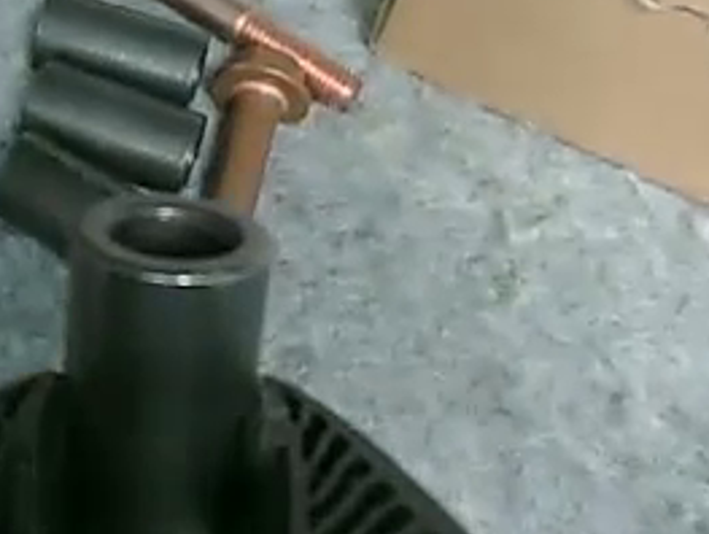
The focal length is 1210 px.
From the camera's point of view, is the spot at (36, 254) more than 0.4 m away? no
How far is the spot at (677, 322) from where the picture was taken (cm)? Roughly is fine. 26
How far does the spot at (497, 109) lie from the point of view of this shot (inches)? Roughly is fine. 11
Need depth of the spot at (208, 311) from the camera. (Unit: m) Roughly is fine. 0.11
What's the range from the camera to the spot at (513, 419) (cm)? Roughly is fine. 24
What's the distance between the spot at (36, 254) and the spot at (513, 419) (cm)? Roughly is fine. 10
